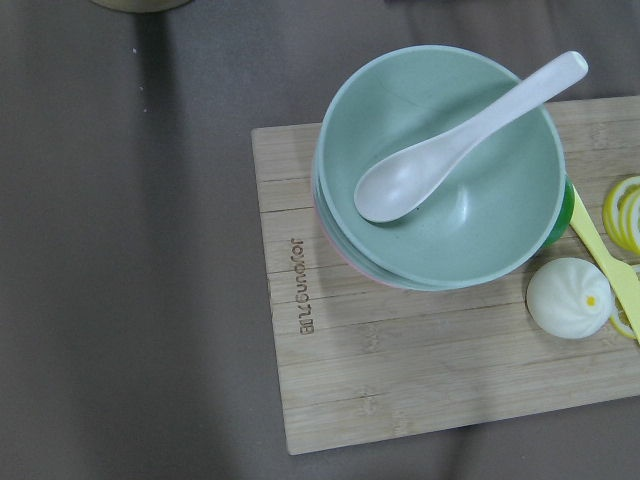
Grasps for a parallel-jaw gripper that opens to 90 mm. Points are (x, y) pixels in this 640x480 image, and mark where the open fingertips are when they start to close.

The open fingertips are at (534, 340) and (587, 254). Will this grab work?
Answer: Yes

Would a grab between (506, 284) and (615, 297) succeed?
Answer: Yes

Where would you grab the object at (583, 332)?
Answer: [[558, 350], [564, 244]]

